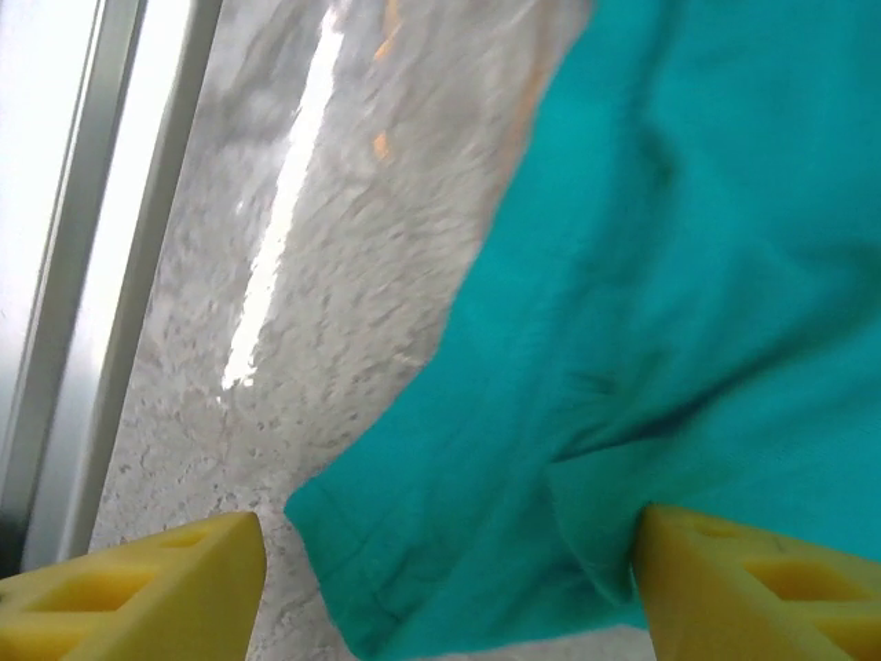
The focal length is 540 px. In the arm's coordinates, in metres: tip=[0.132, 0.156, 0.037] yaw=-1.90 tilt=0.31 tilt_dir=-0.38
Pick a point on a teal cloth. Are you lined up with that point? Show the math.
Teal cloth: pixel (662, 338)
Where the gripper would land: (446, 498)
Offset right in the image ≈ 0.041 m
Offset up in the image ≈ 0.033 m
Image right, in the arm's axes = (cos(yaw), sin(yaw)) = (cos(-1.90), sin(-1.90)) = (-0.323, -0.946)
Image up, in the arm's axes = (-sin(yaw), cos(yaw)) = (0.946, -0.323)
Move = offset right · image right + offset up · image up = 0.041 · (-0.323, -0.946) + 0.033 · (0.946, -0.323) = (0.018, -0.049) m
Target = tip + move = (0.132, 0.156) + (0.018, -0.049) = (0.150, 0.107) m
Length of the move = √(0.018² + (-0.049)²) = 0.052 m
Lined up (within 0.02 m)? 0.052 ≥ 0.02, so no
